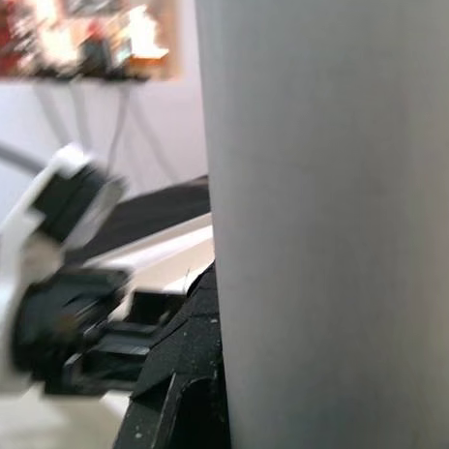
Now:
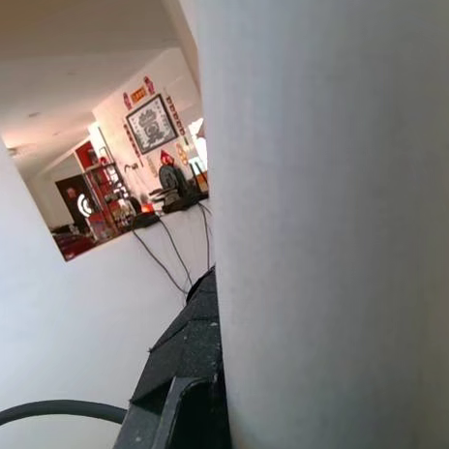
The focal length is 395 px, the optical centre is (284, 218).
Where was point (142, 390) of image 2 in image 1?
on the gripper
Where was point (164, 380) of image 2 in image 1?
on the gripper
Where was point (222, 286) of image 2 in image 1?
on the gripper
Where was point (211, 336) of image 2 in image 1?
on the gripper
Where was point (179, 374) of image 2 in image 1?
on the gripper
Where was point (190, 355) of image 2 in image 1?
on the gripper
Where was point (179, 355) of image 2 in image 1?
on the gripper
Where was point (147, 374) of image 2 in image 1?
on the gripper
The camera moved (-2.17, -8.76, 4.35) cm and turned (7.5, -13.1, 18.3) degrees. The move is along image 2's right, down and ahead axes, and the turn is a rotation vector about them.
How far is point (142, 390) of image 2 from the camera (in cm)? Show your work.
In image 1: it moves with the camera, so can't triangulate
Estimated depth ≈ 6.2 cm
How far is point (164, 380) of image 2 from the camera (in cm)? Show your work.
In image 1: it moves with the camera, so can't triangulate
Estimated depth ≈ 6.2 cm
